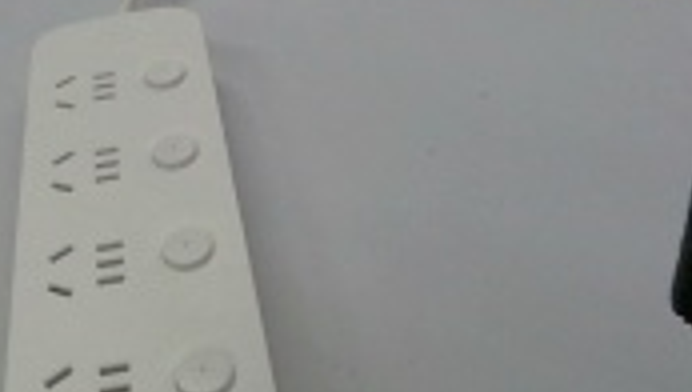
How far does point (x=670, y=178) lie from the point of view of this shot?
30.8 centimetres, roughly.
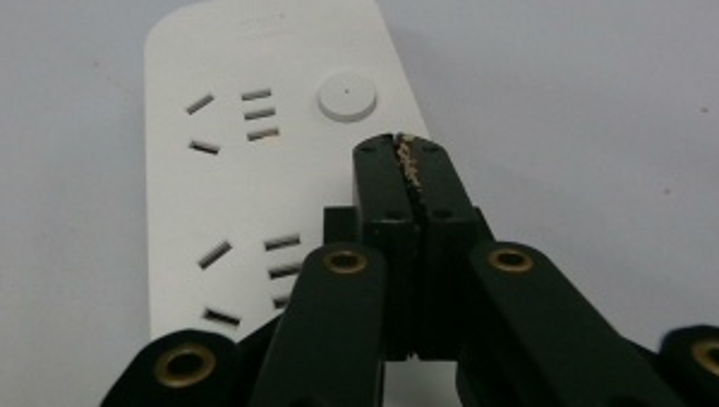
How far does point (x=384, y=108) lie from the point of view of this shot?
12.9 centimetres, roughly.
